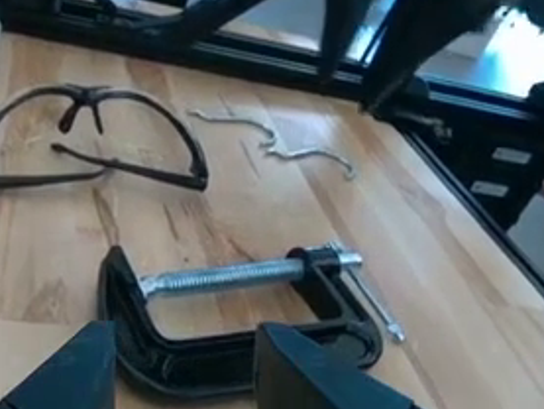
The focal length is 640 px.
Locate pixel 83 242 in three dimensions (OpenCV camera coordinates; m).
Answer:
(-0.102, 0.021, 0.333)

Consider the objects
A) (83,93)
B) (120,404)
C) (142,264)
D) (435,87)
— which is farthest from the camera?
(435,87)

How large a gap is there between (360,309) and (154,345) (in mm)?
126

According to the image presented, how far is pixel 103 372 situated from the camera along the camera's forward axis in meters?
0.079

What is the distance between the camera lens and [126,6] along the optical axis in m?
0.656

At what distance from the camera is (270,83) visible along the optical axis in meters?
0.642

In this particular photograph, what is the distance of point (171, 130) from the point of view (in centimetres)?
48.2

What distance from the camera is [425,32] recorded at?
36.1 cm

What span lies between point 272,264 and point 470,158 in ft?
1.513

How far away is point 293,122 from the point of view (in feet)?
1.900

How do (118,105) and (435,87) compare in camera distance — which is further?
(435,87)

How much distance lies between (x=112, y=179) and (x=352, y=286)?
16.0cm

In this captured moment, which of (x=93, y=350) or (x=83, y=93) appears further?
(x=83, y=93)

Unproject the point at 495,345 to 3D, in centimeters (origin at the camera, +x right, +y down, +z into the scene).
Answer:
(12.7, 8.2, 39.7)

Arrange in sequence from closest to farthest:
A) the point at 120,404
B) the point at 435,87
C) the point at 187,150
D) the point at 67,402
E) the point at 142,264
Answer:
the point at 67,402 < the point at 120,404 < the point at 142,264 < the point at 187,150 < the point at 435,87

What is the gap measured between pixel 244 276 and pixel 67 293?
93 millimetres

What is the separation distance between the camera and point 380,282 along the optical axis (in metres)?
0.408

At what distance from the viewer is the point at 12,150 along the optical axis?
38.3cm

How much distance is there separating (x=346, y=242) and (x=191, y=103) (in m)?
0.192

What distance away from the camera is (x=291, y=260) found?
1.188 ft

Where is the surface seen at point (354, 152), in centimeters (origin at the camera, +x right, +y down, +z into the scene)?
(6.6, -4.3, 56.8)

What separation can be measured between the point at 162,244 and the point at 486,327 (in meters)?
0.201

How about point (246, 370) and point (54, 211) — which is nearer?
point (246, 370)
